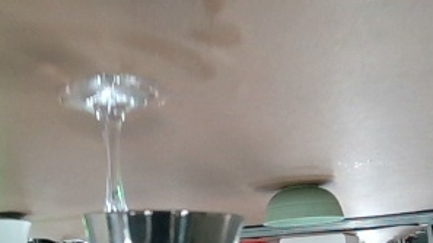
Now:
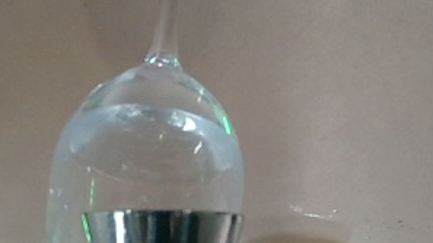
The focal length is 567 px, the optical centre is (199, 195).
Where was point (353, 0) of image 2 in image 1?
[256, 93]
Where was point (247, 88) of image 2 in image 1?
[202, 130]
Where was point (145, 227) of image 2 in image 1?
moved
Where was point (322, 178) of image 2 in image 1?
[289, 153]
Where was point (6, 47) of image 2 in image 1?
[15, 141]
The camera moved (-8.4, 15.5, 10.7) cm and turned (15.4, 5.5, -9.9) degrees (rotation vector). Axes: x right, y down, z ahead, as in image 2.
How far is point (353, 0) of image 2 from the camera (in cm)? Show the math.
Same point in image 1: (256, 93)
Lens distortion: small
With the camera's turn undone = (256, 93) rotated by (-15.4, -5.5, 9.9) degrees = (204, 253)
Parallax in y = 253 - 0 = 253 px
Pixels from centre = 253 - 195 = 58 px
Depth = (focal length * move down - pixels from centre * move ahead) / parallax = (567 * 15.5 - 58 * 10.7) / 253 = (8788.5 - 620.6) / 253 = 8167.9 / 253 = 32.3 cm
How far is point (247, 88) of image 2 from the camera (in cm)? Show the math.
Same point in image 1: (202, 130)
Lens distortion: small
With the camera's turn undone = (202, 130) rotated by (-15.4, -5.5, 9.9) degrees = (145, 280)
Parallax in y = 280 - 88 = 192 px
Pixels from centre = 280 - 195 = 85 px
Depth = (focal length * move down - pixels from centre * move ahead) / parallax = (567 * 15.5 - 85 * 10.7) / 192 = (8788.5 - 909.5) / 192 = 7879 / 192 = 41.0 cm
